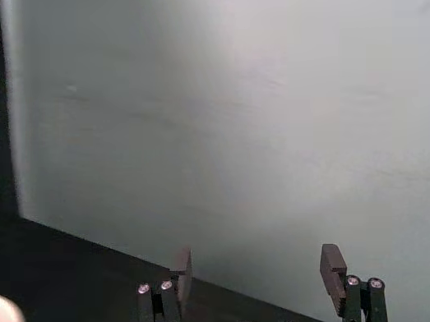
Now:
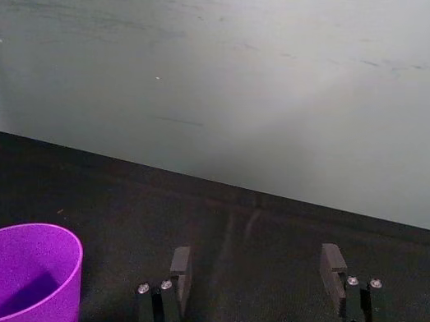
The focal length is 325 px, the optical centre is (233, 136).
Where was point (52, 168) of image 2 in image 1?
[84, 271]
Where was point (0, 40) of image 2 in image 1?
[44, 125]
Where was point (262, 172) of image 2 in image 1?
[277, 267]
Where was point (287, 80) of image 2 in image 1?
[304, 181]
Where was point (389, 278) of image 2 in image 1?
out of view
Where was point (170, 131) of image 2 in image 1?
[189, 220]
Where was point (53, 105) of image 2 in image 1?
[81, 186]
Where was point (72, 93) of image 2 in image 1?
[101, 177]
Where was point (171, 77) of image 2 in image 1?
[195, 170]
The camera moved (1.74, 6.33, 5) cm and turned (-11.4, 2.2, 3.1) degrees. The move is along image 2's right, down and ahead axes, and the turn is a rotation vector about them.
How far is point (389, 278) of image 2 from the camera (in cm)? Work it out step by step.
Same point in image 1: out of view, so can't triangulate
Depth by eye ≈ 30.0 cm
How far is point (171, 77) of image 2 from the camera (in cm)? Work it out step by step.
Same point in image 1: (195, 170)
Lens distortion: small
Without the rotation = (195, 170) rotated by (11.4, -2.2, -3.1) degrees = (182, 108)
Shift in y = 108 - 77 = 31 px
Pixels from centre = 108 - 136 = -28 px
Depth = (focal length · move down - pixels from centre · move ahead) / shift = (325 · 6.33 - (-28) · 5) / 31 = (2057.25 - (-140)) / 31 = 2197.25 / 31 = 70.9 cm
